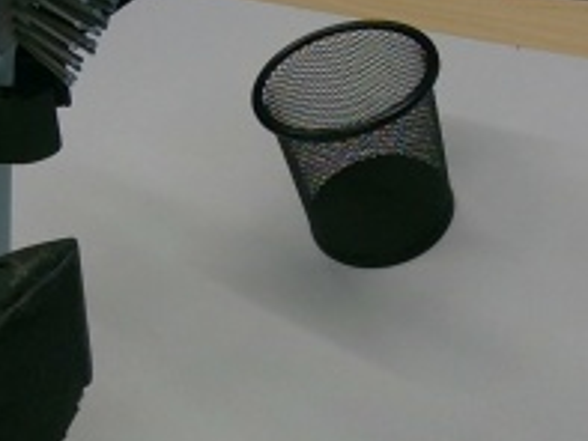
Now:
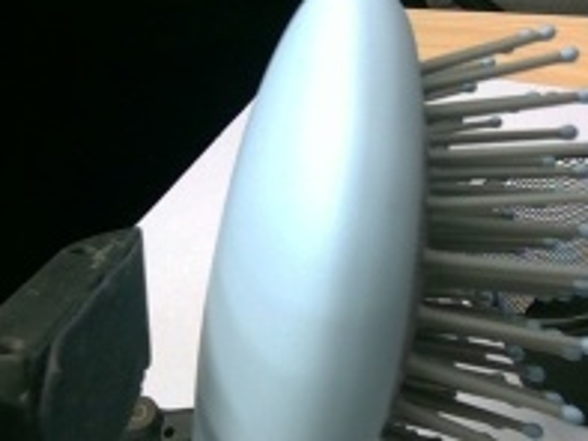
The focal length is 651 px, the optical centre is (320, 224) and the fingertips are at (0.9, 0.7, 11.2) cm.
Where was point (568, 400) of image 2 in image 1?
[316, 227]
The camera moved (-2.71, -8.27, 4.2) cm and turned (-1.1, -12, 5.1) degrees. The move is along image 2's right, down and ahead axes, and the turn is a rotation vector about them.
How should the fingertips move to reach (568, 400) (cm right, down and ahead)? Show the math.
Same point in image 1: (316, 227)
Lens distortion: small
Corrected for the turn = (316, 227) rotated by (1.1, 12, -5.1) degrees = (454, 209)
Parallax in y = 209 - 400 = -191 px
Pixels from centre = 209 - 224 = -15 px
Depth = (focal length · move down - pixels from centre · move ahead) / parallax = (651 · (-8.27) - (-15) · 4.2) / (-191) = (-5383.77 - (-63)) / (-191) = -5320.77 / (-191) = 27.9 cm
Right of the camera = (x - centre x) · depth / focal length = (568 - 320) · 27.9 / 651 = 10.6 cm
Down from the camera = (y - centre y) · depth / focal length = (400 - 224) · 27.9 / 651 = 7.5 cm
Offset = (right, down, depth) - fingertips = (10.6, 7.5, 27.9) - (0.9, 0.7, 11.2) = (9.7, 6.8, 16.7) cm
Between the fingers? no
